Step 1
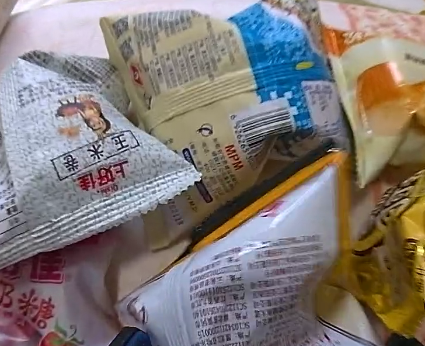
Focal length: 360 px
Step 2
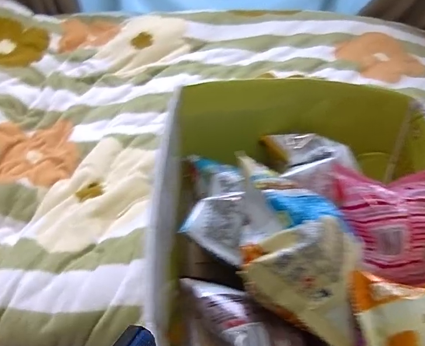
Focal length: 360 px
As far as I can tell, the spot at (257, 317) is 23.1 cm from the camera.
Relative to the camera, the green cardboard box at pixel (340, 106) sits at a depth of 36.6 cm.
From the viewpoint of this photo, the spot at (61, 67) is 97.8 cm away.
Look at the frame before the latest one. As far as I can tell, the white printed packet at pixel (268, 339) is 10.1 cm from the camera.
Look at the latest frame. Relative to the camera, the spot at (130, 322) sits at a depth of 50.3 cm.
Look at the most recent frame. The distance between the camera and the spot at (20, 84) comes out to 88.4 cm.
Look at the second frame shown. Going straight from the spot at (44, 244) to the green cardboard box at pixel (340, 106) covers 54.4 cm.
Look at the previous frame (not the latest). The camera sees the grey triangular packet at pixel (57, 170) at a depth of 12.9 cm.
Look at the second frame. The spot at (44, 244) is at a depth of 60.5 cm.
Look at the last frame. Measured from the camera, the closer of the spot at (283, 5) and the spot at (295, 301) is the spot at (295, 301).
